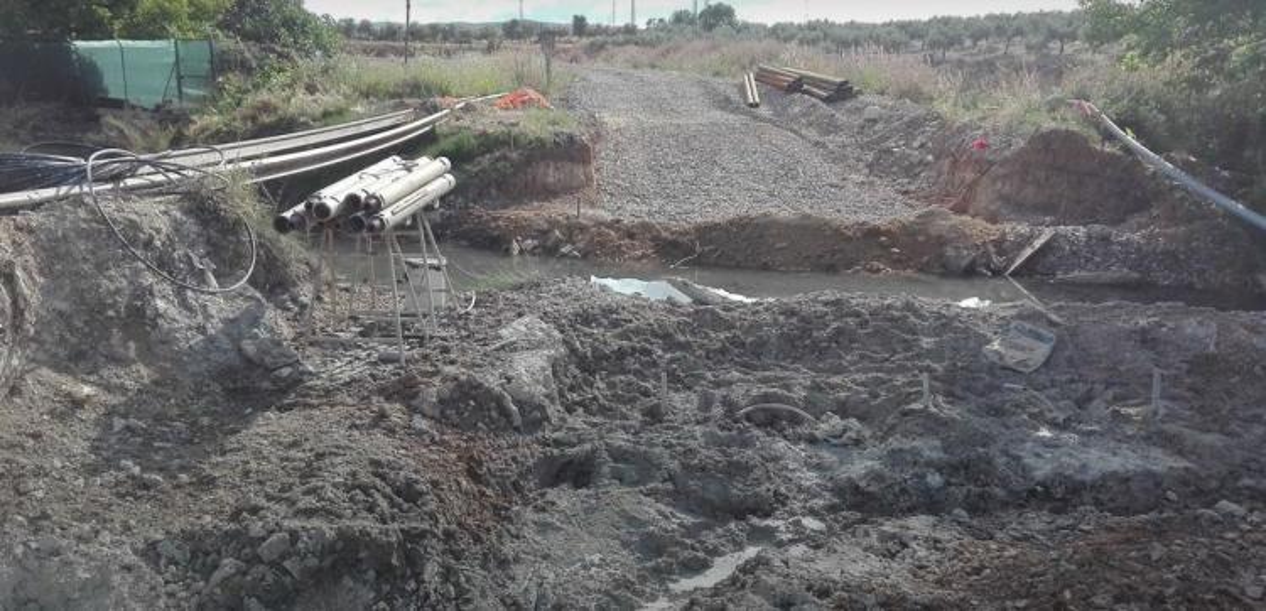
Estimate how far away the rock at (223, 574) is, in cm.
552.0
